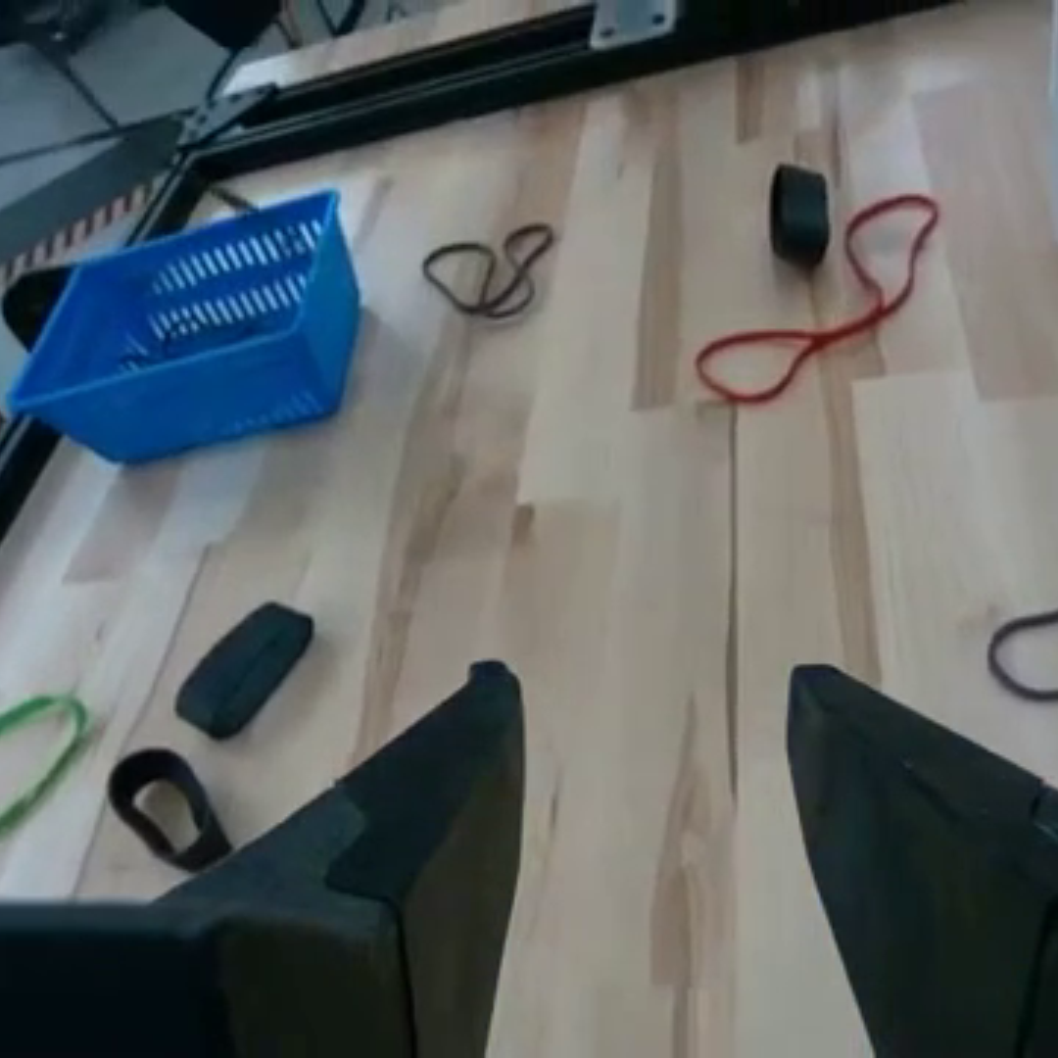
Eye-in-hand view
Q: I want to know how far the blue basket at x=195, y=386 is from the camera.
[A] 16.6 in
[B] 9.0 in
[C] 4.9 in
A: A
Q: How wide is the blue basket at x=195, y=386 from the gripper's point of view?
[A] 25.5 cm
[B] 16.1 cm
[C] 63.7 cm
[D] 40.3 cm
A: B
